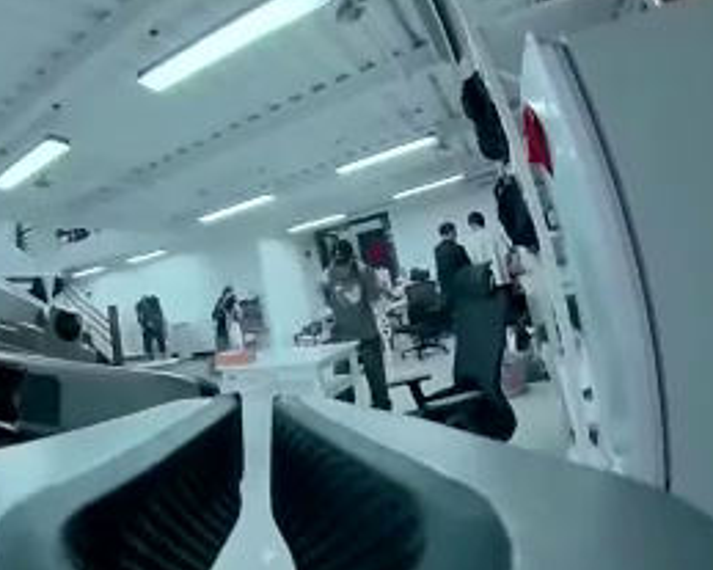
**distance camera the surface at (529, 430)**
roughly 2.89 m

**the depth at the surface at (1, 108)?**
roughly 2.26 m

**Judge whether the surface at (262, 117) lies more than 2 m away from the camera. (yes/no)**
yes

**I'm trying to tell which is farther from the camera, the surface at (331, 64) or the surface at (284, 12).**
the surface at (331, 64)

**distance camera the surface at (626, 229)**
roughly 0.70 m

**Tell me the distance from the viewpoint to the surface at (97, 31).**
roughly 1.83 m

